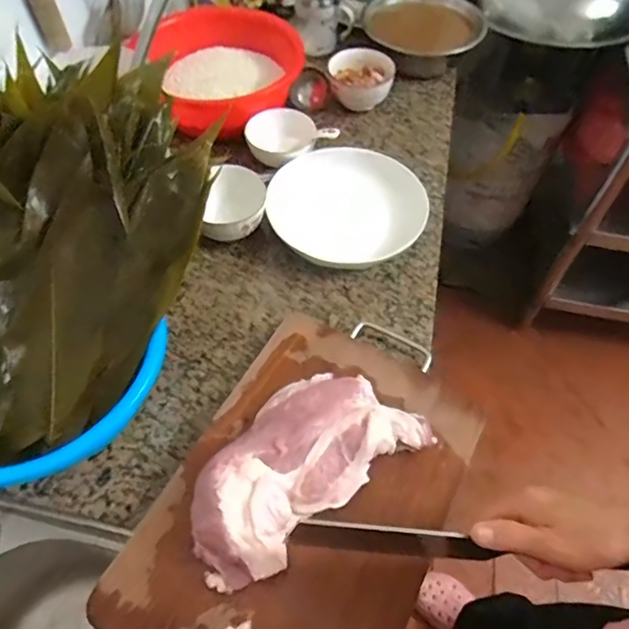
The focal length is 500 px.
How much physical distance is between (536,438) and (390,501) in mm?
1066

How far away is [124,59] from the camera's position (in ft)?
2.346

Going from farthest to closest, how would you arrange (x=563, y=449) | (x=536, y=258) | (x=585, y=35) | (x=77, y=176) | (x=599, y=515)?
(x=536, y=258), (x=563, y=449), (x=585, y=35), (x=77, y=176), (x=599, y=515)

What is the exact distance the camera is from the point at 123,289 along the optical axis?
0.546m

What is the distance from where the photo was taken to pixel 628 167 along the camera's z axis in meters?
1.035

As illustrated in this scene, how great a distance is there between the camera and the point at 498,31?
3.813 ft

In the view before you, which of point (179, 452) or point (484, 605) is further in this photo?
point (484, 605)

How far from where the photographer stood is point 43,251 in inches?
20.19

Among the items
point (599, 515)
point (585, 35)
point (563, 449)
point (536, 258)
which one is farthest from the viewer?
point (536, 258)

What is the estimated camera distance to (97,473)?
538mm

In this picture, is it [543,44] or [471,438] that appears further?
[543,44]

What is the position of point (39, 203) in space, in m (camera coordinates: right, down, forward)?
(-0.282, -0.114, 0.516)

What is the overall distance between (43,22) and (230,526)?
2.237 ft

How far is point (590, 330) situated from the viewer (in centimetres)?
150.2

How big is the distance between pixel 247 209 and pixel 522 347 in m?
1.149

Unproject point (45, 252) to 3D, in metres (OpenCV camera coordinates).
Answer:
(-0.274, -0.063, 0.513)

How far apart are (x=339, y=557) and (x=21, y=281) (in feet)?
1.345

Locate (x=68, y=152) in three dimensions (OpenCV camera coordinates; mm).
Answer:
(-252, -166, 517)

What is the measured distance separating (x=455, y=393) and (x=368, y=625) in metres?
1.060

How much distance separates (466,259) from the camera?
169.9cm

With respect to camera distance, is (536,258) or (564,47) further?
(536,258)

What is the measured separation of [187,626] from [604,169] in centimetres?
144.1

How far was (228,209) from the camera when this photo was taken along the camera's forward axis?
0.711 meters
